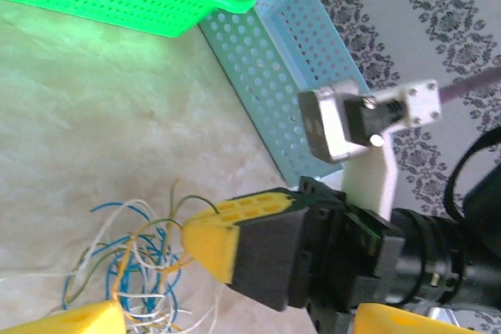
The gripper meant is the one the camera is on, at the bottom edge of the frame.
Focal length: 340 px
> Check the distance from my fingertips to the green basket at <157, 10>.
About 12.4 inches.
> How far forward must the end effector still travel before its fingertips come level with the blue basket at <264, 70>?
About 13.6 inches.
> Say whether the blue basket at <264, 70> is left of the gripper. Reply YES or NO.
NO.
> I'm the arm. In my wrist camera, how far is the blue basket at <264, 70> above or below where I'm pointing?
Up 1.2 inches.
